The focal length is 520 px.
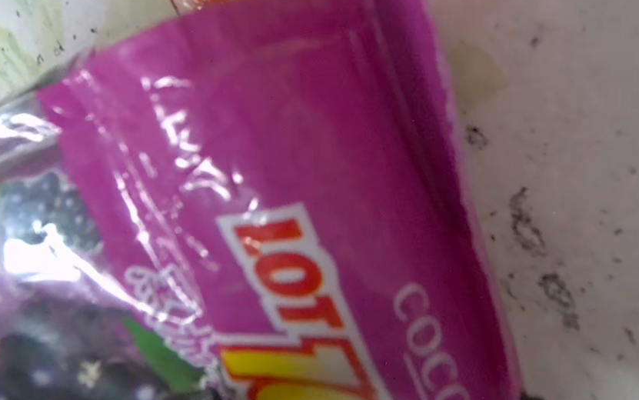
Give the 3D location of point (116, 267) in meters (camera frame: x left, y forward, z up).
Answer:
(0.032, 0.089, -0.010)

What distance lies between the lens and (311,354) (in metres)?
0.077

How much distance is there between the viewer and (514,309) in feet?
0.398

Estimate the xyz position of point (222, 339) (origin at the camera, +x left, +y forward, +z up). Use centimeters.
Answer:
(1.4, 8.1, -1.9)

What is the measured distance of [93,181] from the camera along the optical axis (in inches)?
3.41

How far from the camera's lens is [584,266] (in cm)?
11.0

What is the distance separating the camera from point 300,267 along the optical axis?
7.3cm

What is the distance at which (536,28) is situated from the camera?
0.335 feet

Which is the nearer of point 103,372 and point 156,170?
point 156,170

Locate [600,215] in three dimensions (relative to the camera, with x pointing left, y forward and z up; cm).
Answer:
(-6.0, 10.6, -0.3)

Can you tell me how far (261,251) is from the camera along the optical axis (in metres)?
0.073

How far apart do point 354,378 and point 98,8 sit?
0.474ft

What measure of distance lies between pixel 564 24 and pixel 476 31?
0.73 inches

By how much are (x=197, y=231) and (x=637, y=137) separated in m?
0.085

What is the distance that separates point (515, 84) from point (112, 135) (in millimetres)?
80

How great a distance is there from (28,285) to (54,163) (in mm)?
23

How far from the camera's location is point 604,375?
0.376ft

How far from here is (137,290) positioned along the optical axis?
0.288 feet

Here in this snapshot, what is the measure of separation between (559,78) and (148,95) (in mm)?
80
